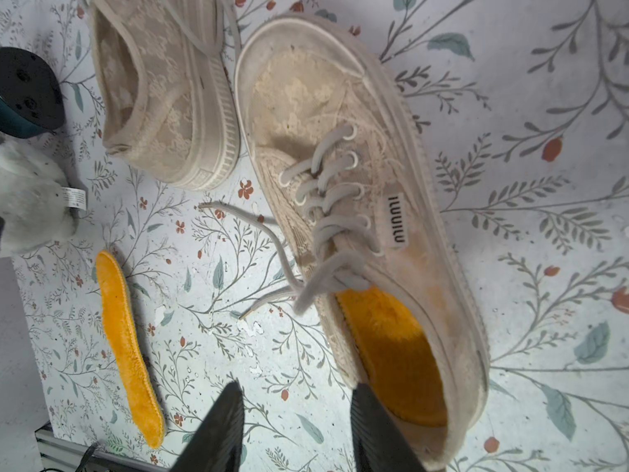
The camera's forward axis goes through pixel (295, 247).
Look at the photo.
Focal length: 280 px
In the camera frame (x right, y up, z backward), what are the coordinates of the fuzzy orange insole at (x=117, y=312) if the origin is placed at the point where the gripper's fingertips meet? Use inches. (-8.7, -1.1, -9.6)
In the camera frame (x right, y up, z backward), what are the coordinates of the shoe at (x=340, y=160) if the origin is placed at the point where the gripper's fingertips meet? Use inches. (0.8, 3.5, -1.7)
